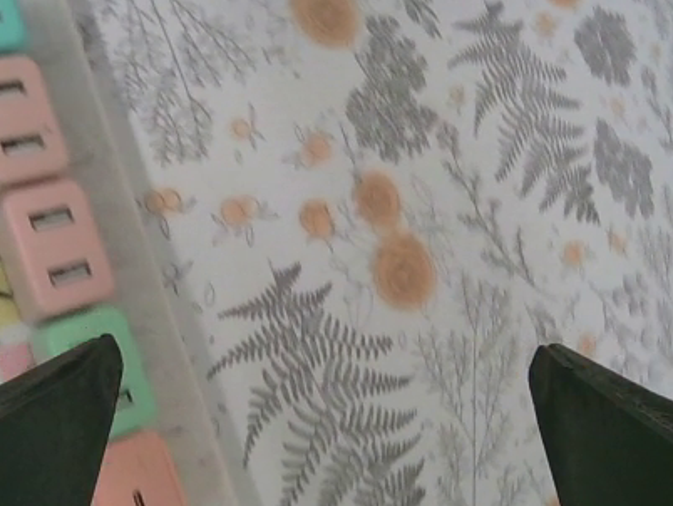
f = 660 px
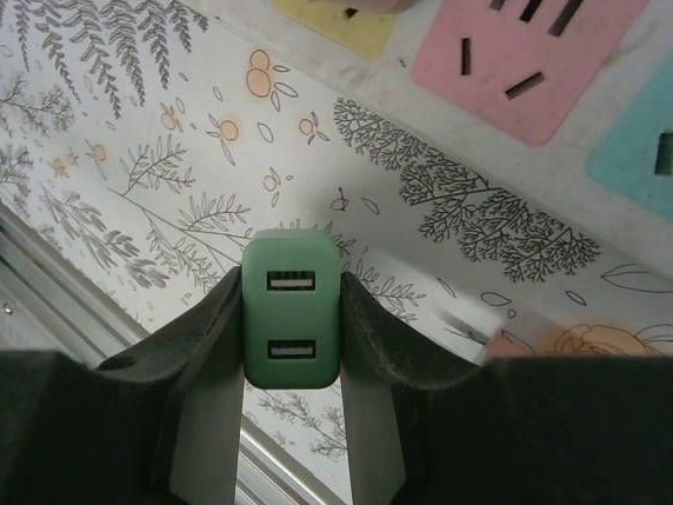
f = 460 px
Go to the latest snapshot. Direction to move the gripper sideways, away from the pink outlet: left.
